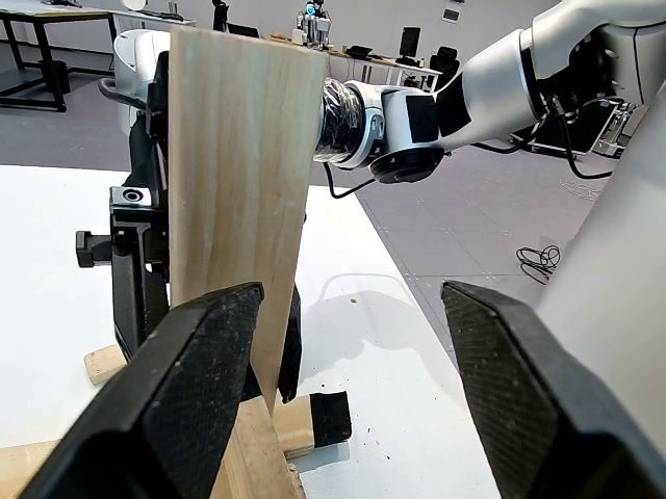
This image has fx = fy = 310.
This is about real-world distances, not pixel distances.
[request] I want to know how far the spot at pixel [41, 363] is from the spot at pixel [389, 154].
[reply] ~0.334 m
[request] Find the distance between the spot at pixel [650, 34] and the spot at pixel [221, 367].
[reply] Close to 0.307 m.
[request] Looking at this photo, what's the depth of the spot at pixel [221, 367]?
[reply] Roughly 0.074 m.
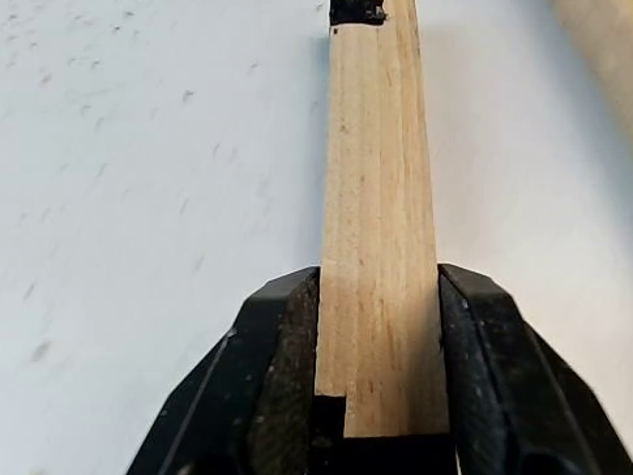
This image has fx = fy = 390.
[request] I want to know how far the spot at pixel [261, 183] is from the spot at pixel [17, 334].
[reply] ~0.075 m
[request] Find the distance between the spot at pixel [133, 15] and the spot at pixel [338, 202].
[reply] Close to 0.121 m.
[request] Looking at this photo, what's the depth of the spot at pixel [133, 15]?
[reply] Roughly 0.161 m.
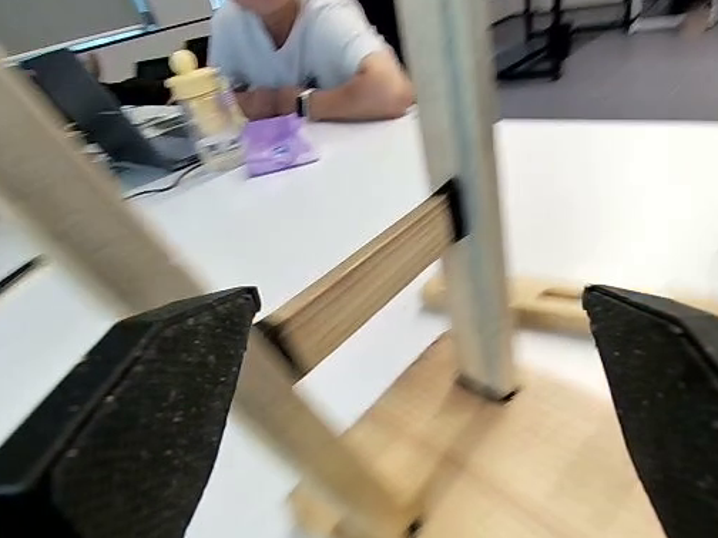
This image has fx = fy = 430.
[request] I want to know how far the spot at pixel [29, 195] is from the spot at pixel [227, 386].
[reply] ~0.060 m
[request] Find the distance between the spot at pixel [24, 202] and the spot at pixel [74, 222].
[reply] Close to 0.009 m.
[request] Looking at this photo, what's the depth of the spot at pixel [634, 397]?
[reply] Roughly 0.074 m.
